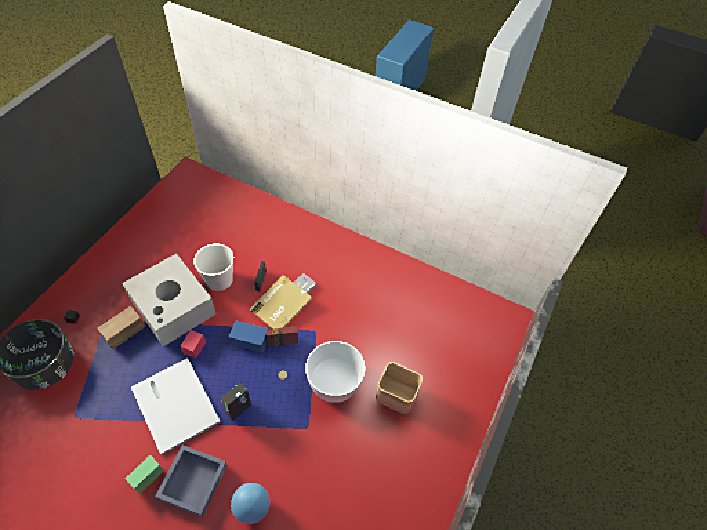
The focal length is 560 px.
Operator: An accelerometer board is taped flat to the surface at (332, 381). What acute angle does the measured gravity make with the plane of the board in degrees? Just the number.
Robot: 90
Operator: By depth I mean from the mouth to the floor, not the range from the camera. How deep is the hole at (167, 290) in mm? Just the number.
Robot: 47
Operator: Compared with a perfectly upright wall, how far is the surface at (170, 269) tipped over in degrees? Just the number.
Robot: 90
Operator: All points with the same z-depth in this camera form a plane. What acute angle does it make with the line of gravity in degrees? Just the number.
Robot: 54
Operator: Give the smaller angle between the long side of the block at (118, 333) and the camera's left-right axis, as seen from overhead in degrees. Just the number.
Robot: 45
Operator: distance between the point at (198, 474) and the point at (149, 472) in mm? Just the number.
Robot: 85
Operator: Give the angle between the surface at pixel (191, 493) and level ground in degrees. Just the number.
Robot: 0
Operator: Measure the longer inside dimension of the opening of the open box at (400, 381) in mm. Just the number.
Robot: 71
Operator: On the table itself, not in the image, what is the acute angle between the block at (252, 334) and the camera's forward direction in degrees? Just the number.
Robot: 79
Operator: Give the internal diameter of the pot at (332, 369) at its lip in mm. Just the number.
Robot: 112
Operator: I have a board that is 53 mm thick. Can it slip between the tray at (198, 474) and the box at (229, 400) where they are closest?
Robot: Yes
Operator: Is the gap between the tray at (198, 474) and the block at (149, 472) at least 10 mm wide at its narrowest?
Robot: Yes
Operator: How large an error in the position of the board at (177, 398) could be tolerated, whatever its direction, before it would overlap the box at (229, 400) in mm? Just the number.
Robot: 16
